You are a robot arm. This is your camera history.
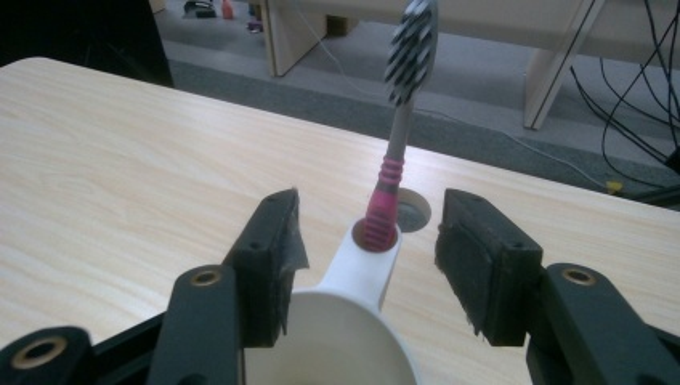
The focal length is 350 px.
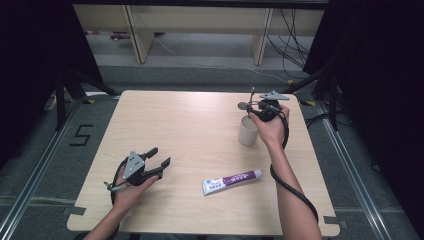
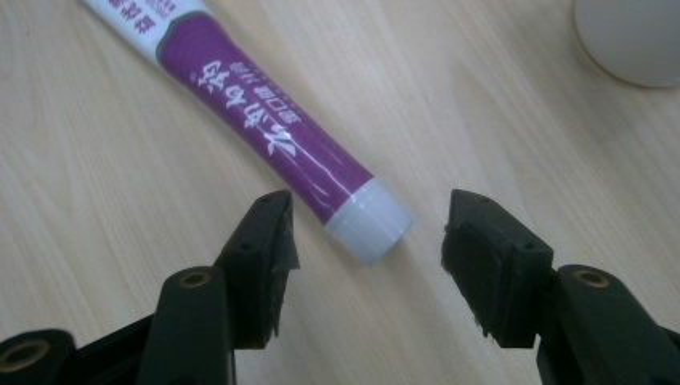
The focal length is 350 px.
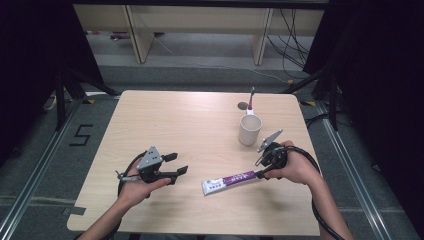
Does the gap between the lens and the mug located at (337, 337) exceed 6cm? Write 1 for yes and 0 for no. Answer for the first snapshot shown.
1
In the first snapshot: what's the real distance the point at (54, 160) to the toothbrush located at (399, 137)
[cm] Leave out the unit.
35.7
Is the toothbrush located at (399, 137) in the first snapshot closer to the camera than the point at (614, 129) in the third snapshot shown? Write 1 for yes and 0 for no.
1
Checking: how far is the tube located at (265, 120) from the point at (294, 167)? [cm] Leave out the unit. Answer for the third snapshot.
2.2
